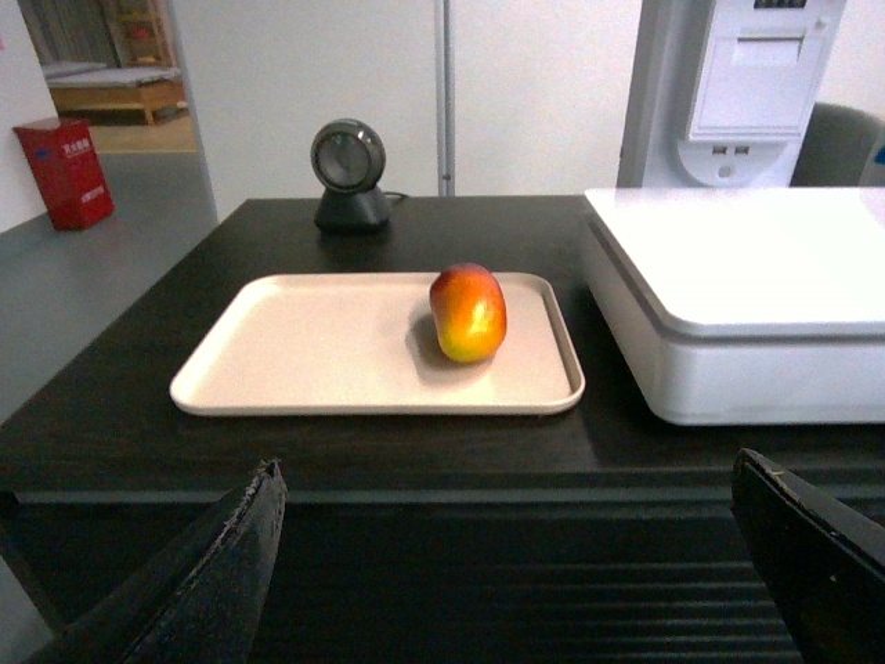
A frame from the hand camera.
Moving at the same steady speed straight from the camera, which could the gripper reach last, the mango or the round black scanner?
The round black scanner.
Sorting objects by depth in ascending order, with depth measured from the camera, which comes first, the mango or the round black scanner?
The mango.
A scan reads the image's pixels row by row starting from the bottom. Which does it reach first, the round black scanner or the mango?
The mango.
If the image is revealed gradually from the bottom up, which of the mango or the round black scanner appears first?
The mango.
